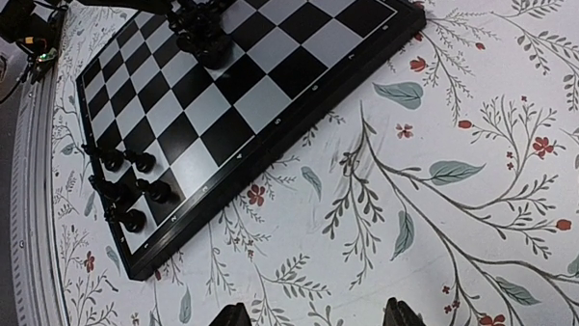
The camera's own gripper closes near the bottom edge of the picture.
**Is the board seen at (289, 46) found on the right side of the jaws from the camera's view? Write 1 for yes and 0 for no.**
0

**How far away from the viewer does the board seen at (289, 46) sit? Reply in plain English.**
The distance between the lens and the board seen at (289, 46) is 0.226 meters.

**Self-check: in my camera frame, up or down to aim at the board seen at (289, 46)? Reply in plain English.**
In the camera picture, the jaws need to travel toward the board seen at (289, 46) by going up.

